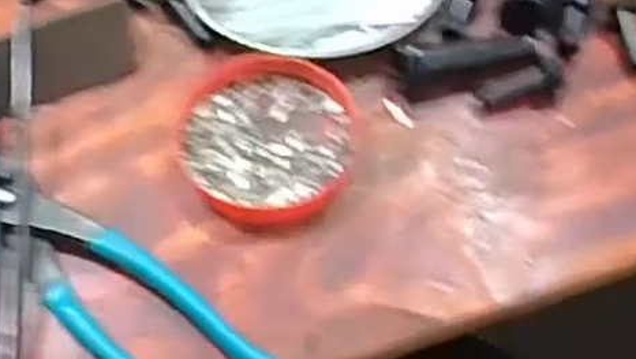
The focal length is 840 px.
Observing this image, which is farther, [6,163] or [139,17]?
[139,17]

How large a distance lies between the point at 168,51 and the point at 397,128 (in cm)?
12.3

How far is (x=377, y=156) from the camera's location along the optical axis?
0.387 metres

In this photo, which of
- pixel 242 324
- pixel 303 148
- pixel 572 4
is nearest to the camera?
pixel 242 324

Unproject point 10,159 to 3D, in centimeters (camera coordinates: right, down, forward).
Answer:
(-13.9, -0.9, 36.9)

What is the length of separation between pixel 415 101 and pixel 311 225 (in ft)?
0.268

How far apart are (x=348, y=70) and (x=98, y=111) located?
4.84 inches

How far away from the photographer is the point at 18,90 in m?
0.381

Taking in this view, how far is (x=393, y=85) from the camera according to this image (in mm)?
404

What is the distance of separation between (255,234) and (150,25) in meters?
0.133

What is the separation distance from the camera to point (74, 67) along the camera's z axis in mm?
407

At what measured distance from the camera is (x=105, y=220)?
37.4 cm

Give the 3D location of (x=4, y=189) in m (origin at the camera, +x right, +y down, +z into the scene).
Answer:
(-0.138, 0.004, 0.361)

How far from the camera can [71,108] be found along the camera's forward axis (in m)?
0.405

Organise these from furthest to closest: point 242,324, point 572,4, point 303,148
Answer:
point 572,4 > point 303,148 > point 242,324

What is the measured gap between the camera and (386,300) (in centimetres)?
35.3

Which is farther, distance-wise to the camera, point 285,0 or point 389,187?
point 285,0

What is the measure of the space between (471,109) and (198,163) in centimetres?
12.9

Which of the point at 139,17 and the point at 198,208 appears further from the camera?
the point at 139,17

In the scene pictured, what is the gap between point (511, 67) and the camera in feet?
1.316

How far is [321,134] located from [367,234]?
0.167ft

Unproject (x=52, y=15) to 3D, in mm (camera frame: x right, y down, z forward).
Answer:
(-130, -80, 401)

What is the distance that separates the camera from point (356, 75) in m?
0.404
